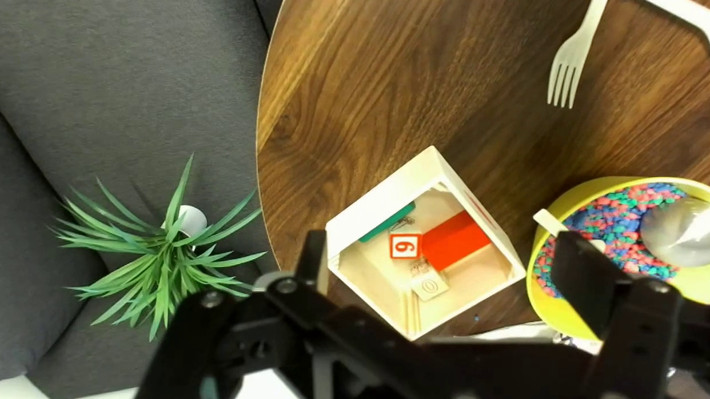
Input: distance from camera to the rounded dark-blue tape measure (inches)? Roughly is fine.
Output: not in this picture
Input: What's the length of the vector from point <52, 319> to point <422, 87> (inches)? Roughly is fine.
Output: about 48 inches
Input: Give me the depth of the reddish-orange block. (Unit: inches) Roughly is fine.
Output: about 15 inches
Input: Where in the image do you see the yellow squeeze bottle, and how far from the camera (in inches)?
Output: not in this picture
